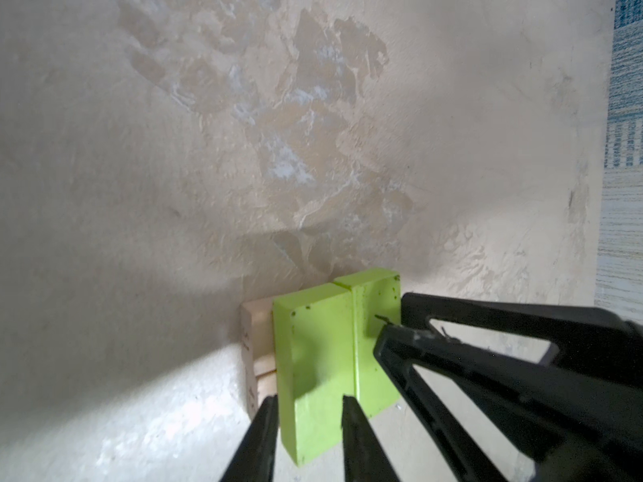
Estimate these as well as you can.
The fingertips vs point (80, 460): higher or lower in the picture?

higher

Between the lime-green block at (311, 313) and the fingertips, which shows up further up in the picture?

the lime-green block at (311, 313)

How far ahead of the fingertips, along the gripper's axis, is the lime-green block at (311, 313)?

0.017 m

